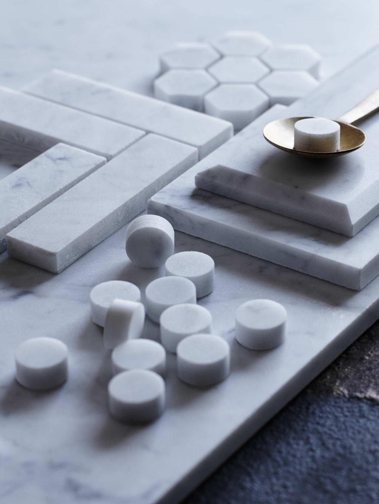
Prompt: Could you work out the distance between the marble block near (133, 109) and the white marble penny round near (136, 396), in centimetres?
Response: 18

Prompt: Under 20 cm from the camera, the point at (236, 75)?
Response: Nope

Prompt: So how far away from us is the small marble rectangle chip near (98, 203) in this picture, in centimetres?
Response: 40

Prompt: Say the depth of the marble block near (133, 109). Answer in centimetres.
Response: 46

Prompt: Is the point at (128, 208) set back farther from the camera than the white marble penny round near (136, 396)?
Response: Yep

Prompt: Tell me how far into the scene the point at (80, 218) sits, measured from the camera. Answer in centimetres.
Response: 39

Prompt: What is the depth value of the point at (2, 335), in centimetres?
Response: 35

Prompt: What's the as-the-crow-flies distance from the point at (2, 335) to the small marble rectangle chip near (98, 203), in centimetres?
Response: 7

